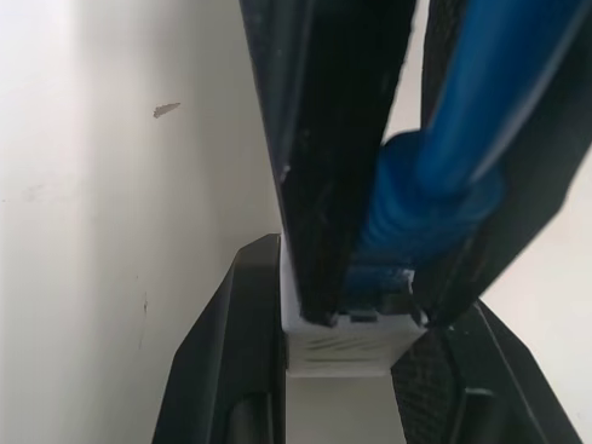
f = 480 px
- How much farther from the camera is the surface at (11, 108) than the white coupler near (349, 342)?
- Approximately 5.2cm
- How much farther from the camera is the surface at (5, 184) than the surface at (453, 335)?
- Approximately 4.9cm
- How much farther from the camera is the surface at (50, 261) than the surface at (420, 336)?
- Approximately 4.1cm
- How far from the camera would you say the surface at (21, 393) is?
- Approximately 10.1cm
- How much is the distance from the surface at (420, 336) to the surface at (21, 393)?
- Approximately 8.5cm
